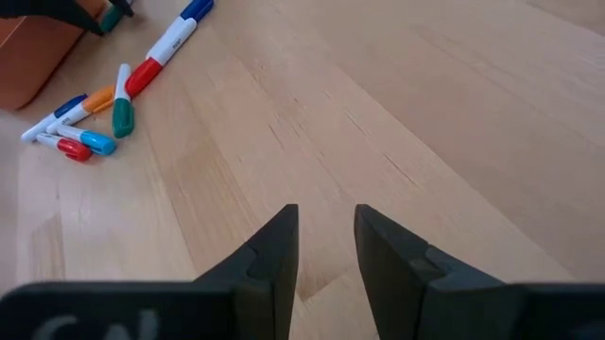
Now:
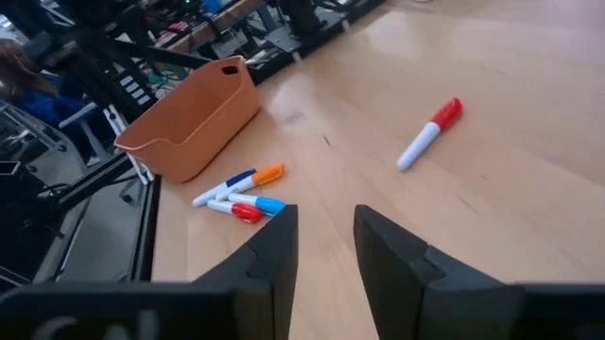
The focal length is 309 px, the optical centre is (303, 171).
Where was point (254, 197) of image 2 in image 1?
[80, 131]
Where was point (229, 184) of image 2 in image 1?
[57, 114]
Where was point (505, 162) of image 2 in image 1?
[319, 83]
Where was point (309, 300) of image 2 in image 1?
[124, 245]
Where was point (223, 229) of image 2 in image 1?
[53, 169]
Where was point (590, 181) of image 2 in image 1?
[381, 105]
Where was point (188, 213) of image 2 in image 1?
[19, 152]
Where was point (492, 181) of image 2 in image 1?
[303, 106]
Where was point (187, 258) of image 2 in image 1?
[17, 205]
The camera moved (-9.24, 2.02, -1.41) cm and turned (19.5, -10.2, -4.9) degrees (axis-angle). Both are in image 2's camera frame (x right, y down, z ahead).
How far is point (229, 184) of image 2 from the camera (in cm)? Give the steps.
Match in image 1: (57, 114)
Lens distortion: small
Without the rotation = (57, 114) rotated by (-19.5, 10.2, 4.9) degrees = (140, 205)
Shift in x = 140 − 229 = -89 px
Pixels from centre = 140 − 303 = -163 px
Depth = (focal length × move right − pixels from centre × move ahead) ÷ shift = (309 × (-9.24) − (-163) × (-1.41)) ÷ (-89) = (-2855.16 − 229.83) ÷ (-89) = -3084.99 ÷ (-89) = 34.7 cm
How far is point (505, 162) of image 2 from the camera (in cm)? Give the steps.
Match in image 1: (319, 83)
Lens distortion: small
Without the rotation = (319, 83) rotated by (-19.5, 10.2, 4.9) degrees = (377, 194)
Shift in x = 377 − 505 = -128 px
Pixels from centre = 377 − 303 = 74 px
Depth = (focal length × move right − pixels from centre × move ahead) ÷ shift = (309 × (-9.24) − 74 × (-1.41)) ÷ (-128) = (-2855.16 − (-104.34)) ÷ (-128) = -2750.82 ÷ (-128) = 21.5 cm
